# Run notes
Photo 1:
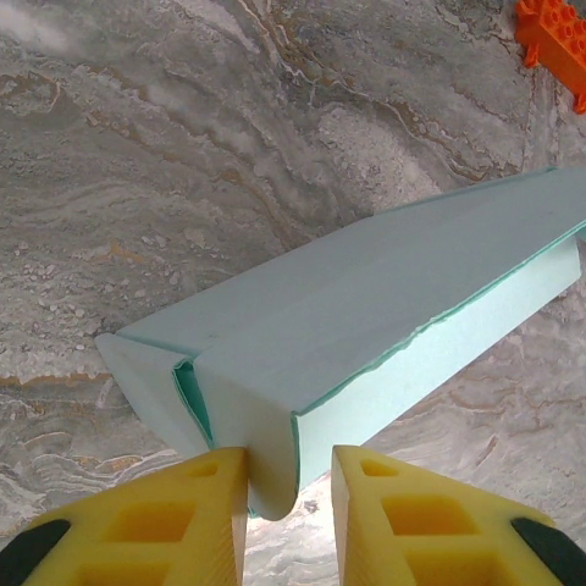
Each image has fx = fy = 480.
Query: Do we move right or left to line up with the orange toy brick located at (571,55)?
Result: Right
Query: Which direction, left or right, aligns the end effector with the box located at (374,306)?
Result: Right
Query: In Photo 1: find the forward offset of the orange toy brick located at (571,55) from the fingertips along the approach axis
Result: About 30.4 centimeters
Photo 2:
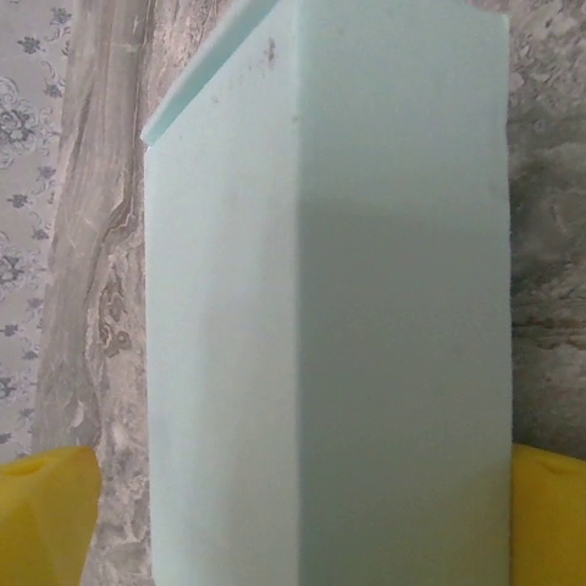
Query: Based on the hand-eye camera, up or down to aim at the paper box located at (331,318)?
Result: Up
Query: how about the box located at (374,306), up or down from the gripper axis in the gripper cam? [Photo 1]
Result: Up
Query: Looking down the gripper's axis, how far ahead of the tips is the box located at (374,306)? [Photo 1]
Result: About 2.5 centimeters
